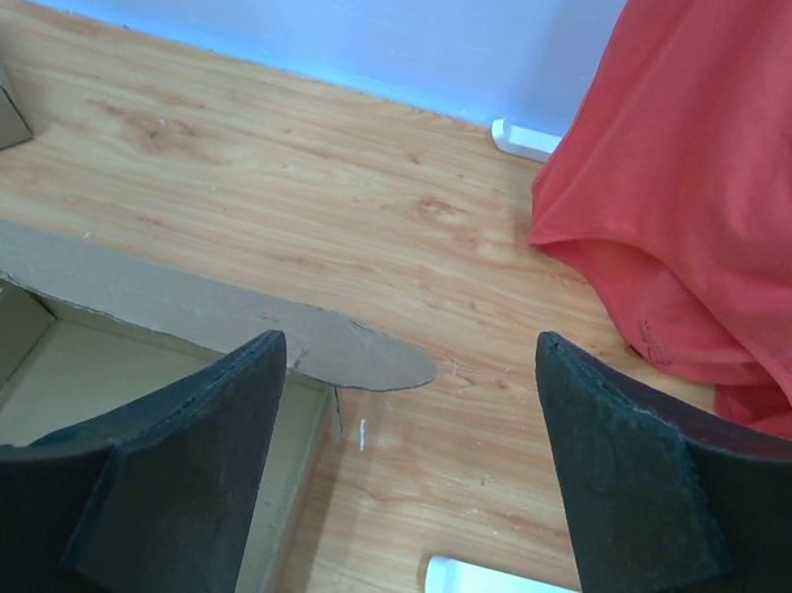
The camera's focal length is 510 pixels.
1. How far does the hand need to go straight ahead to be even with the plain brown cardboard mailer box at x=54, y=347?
about 147 mm
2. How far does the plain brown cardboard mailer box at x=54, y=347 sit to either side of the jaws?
left 295 mm
